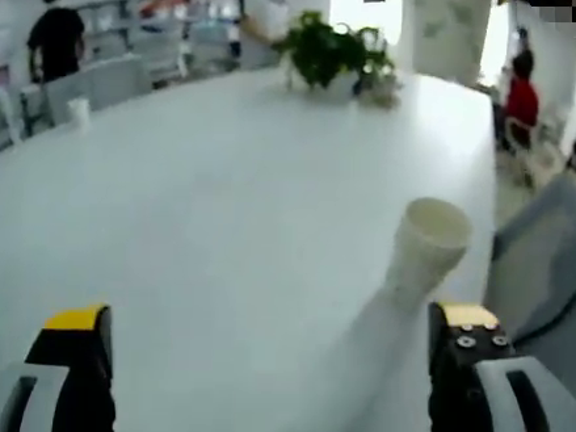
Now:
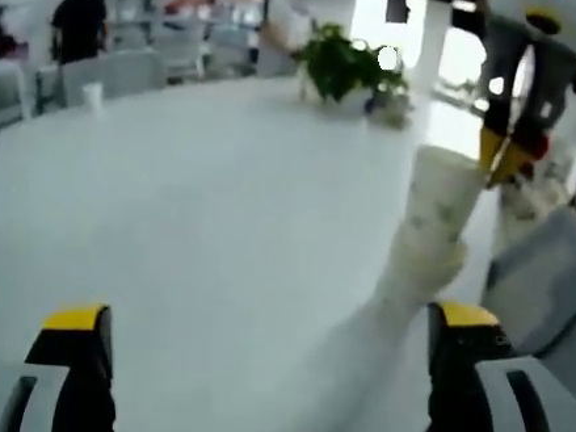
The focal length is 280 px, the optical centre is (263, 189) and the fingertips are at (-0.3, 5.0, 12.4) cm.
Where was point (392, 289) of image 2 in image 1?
[403, 277]
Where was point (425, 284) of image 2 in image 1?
[435, 267]
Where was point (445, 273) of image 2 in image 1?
[452, 255]
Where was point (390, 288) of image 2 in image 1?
[401, 275]
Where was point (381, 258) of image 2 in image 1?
[385, 248]
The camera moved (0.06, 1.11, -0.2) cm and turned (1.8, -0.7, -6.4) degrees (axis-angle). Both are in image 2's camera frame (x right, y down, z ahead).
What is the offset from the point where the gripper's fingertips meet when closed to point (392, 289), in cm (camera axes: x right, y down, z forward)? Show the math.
Match in image 1: (403, 277)
Lens distortion: significant, but it mostly cancels in the depth
Without the rotation = (403, 277) rotated by (-1.8, 0.7, 6.4) degrees = (398, 303)
Disparity in y = 303 - 289 = 14 px
Pixels from centre = 303 - 189 = 114 px
Depth = (focal length * move down - pixels from centre * move ahead) / disparity = (280 * 1.11 - 114 * (-0.2)) / 14 = (310.8 - (-22.8)) / 14 = 333.6 / 14 = 23.8 cm
Right of the camera ~ 12.4 cm
Down from the camera ~ 9.7 cm
From the fingertips = (right, down, depth) - fingertips = (12.4, 9.7, 23.8) - (-0.3, 5.0, 12.4) = (12.7, 4.7, 11.4) cm
Would closing now pinch that exact spot? no
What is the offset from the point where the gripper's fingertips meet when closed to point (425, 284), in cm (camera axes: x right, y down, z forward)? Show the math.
Match in image 1: (435, 267)
Lens distortion: too large to triangulate
Depth by eye ~ 20.3 cm
Right of the camera ~ 14.1 cm
Down from the camera ~ 8.2 cm
From the fingertips = (right, down, depth) - fingertips = (14.1, 8.2, 20.3) - (-0.3, 5.0, 12.4) = (14.4, 3.2, 7.9) cm
Would closing now pinch that exact spot? no
